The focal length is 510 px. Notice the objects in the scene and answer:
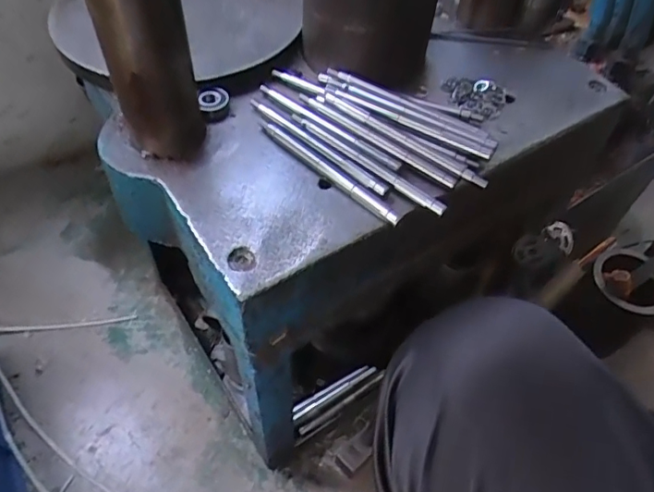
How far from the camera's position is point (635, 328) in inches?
32.68

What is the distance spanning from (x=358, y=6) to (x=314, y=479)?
1.932ft

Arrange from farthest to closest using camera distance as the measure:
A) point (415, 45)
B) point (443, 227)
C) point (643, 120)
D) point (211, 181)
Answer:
point (643, 120) → point (415, 45) → point (443, 227) → point (211, 181)

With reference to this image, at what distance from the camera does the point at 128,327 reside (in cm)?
83.4

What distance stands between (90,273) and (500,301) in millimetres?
770

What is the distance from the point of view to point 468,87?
51.0 cm

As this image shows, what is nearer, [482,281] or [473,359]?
[473,359]

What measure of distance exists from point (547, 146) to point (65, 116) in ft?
2.729

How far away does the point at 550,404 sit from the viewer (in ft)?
0.979

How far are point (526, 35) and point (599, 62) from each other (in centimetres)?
16.1

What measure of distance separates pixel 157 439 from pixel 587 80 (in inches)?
27.89

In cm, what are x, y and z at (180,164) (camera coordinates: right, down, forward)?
(-12.6, -7.0, 44.3)

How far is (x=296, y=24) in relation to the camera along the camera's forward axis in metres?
0.540

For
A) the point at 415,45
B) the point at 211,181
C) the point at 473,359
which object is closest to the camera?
the point at 473,359

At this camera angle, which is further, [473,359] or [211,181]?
[211,181]

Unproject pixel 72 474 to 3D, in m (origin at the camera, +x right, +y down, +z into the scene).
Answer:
(-0.344, 0.309, 0.695)

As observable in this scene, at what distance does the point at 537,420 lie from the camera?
0.958 ft

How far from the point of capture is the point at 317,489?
700 millimetres

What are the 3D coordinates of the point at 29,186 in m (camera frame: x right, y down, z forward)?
(-0.562, -0.112, 0.972)

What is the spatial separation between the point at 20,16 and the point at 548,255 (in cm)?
91.9

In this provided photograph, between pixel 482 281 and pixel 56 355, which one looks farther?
pixel 56 355

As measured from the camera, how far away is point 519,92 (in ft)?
1.670

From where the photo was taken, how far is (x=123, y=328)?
32.84 inches
